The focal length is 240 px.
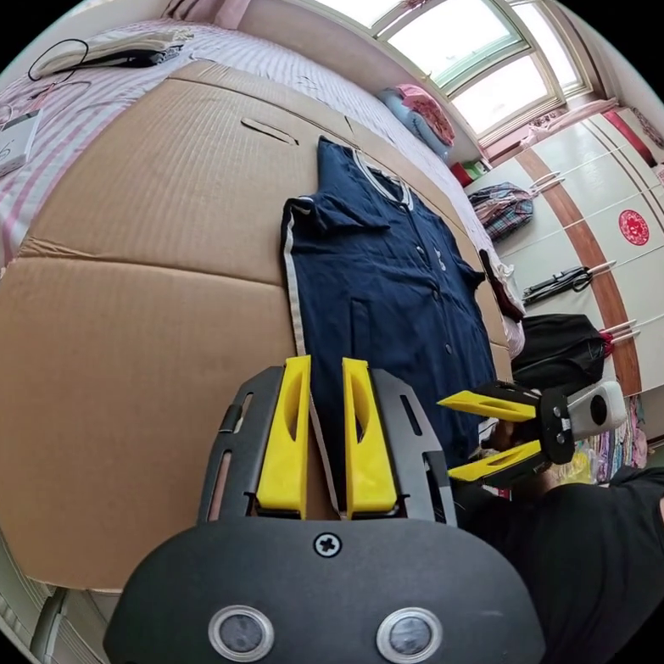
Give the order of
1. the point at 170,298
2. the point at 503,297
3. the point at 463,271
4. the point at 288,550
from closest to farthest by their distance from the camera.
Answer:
the point at 288,550 < the point at 170,298 < the point at 463,271 < the point at 503,297

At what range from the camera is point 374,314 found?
387 mm

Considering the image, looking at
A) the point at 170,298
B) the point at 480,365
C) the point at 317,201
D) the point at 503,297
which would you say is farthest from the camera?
the point at 503,297

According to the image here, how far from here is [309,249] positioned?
361mm

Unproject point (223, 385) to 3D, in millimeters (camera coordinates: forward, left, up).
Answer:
(224, 111, -53)

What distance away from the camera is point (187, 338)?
0.713 feet

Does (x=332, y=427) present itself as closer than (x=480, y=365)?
Yes

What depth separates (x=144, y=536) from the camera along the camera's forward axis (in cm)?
11.9

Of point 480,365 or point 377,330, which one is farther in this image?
point 480,365

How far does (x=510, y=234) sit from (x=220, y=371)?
142.33 inches

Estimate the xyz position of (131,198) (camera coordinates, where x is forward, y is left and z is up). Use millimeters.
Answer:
(218, 256, 185)

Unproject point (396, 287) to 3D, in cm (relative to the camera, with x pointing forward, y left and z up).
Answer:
(46.2, -12.7, 8.9)

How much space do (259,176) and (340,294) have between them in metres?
0.262

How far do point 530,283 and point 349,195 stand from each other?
9.979 ft

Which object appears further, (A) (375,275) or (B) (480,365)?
(B) (480,365)

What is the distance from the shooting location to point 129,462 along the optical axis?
14.2 centimetres

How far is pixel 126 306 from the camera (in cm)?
18.7

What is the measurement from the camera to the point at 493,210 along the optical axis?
2449 millimetres

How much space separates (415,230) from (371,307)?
1.283 ft

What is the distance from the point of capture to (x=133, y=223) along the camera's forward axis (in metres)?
0.213

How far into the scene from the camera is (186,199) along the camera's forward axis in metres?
0.268

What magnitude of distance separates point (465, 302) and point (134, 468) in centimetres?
88.9

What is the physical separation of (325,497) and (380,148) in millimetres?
1209
